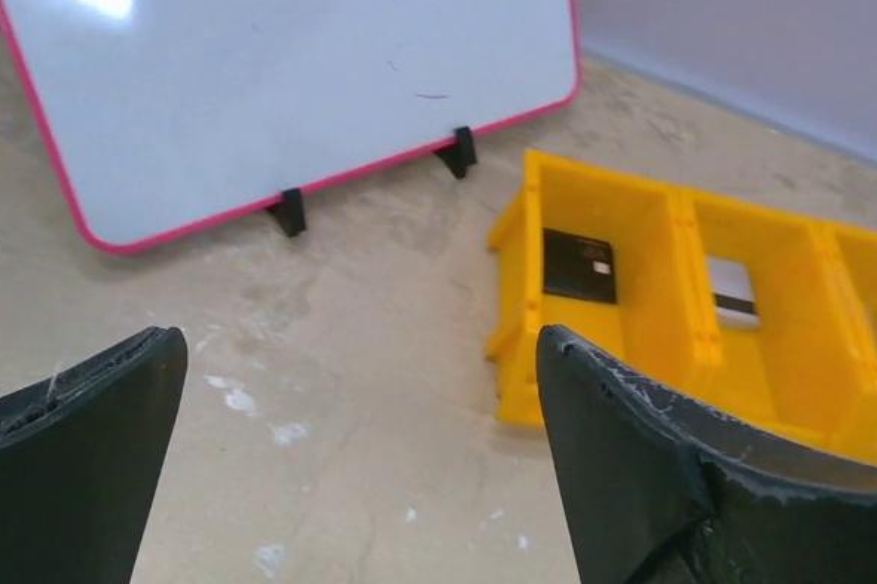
Question: How far does the black card sit to either side of the jaws?
Answer: 15.4cm right

Question: Estimate how much forward motion is left before the fingertips come level with the black card.
Answer: 24.4cm

